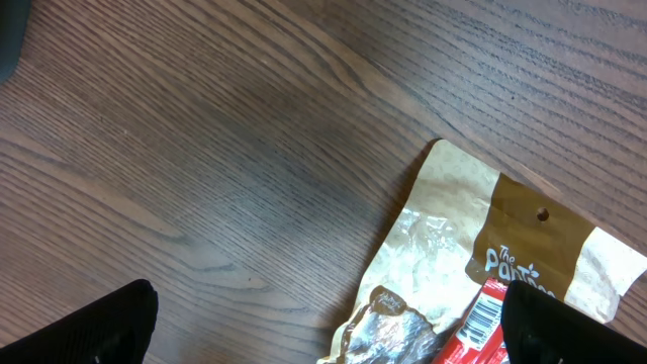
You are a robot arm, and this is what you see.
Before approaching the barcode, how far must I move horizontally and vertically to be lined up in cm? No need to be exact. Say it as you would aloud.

right: nine centimetres and down: nine centimetres

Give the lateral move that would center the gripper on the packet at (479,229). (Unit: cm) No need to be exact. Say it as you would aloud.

right: nine centimetres

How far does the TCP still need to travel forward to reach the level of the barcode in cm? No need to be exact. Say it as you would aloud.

six centimetres

